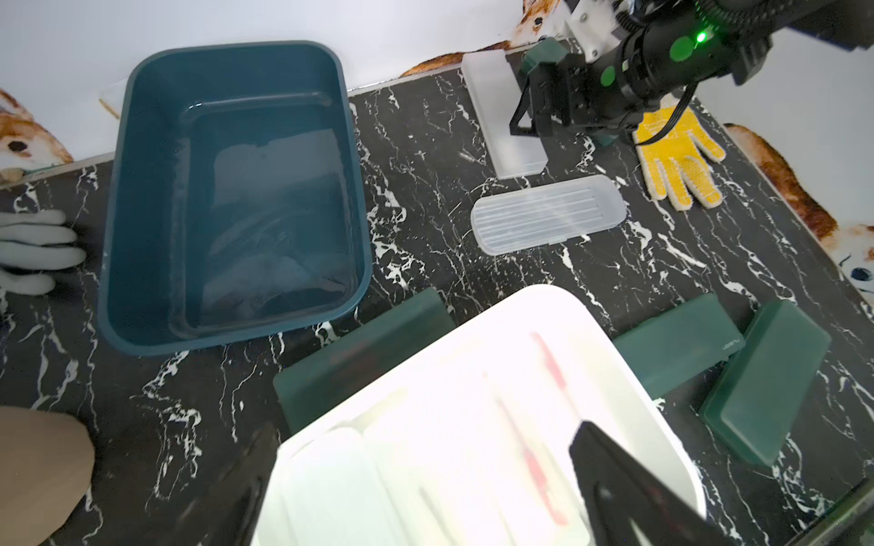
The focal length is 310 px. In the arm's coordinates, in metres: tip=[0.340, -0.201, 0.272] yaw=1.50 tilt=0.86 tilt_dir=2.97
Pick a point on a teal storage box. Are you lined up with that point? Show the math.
Teal storage box: pixel (119, 189)
Where the gripper would land if it went straight down: (403, 409)
Offset right in the picture ≈ -0.298 m
Offset up in the picture ≈ 0.198 m
Picture right, in the arm's axes = (cos(yaw), sin(yaw)) = (cos(1.50), sin(1.50)) = (0.071, 0.997)
Picture up, in the arm's axes = (-sin(yaw), cos(yaw)) = (-0.997, 0.071)
Move = offset right × picture right + offset up × picture up = -0.298 × (0.071, 0.997) + 0.198 × (-0.997, 0.071) = (-0.219, -0.283) m
Goal = tip + move = (0.340, -0.201) + (-0.219, -0.283) = (0.121, -0.484) m
Distance to move = √((-0.219)² + (-0.283)²) = 0.358 m
Lined up (within 0.02 m)? 0.358 ≥ 0.02, so no
